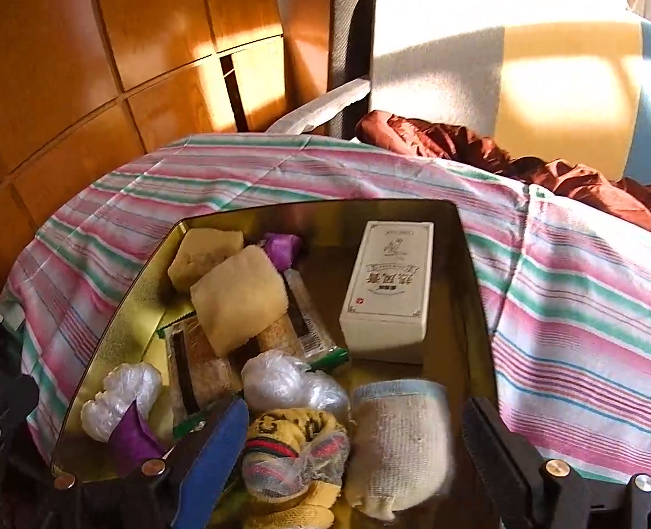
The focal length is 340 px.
1. Give a pixel on a yellow sock, and its distance along the optical axis in mm. Don't guess: give 'can't see it' if it isn't shown.
(296, 466), 126 millimetres
2. How far does the surface at (237, 153) lie from the point of view of this shot? (in mm) Roughly is fine.
562 millimetres
3. Point to a white sock, then give the depth in mm. Don't guess: give 'can't see it' if it isn't shown.
(400, 450), 138 millimetres
4. How far back from the lens is the surface at (452, 48)? (in mm) Roughly is fine.
720 millimetres
5. At which pixel can you see the gold tray, and how far away, in mm? Don't guess: give 'can't see it' if it isn't shown.
(477, 307), 191 millimetres
